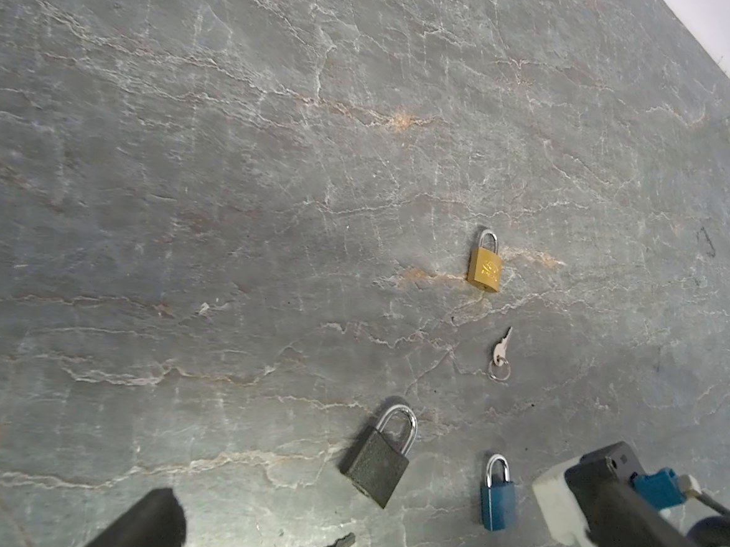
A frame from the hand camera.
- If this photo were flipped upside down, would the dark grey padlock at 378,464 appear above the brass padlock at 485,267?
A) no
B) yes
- B)
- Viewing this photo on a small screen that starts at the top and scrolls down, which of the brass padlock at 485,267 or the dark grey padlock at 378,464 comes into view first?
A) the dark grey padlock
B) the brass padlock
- B)
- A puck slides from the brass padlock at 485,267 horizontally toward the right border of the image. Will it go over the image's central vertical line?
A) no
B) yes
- A)
